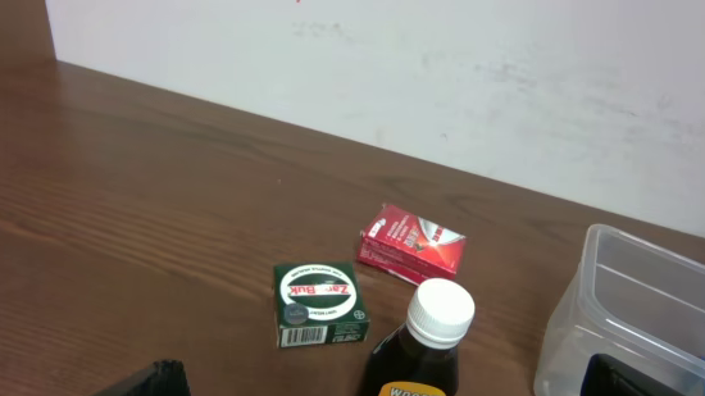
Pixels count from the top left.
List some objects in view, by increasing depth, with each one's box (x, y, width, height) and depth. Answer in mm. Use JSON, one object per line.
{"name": "green box", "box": [274, 263, 95, 84], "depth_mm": 296}
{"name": "red box", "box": [358, 205, 107, 80], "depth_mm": 360}

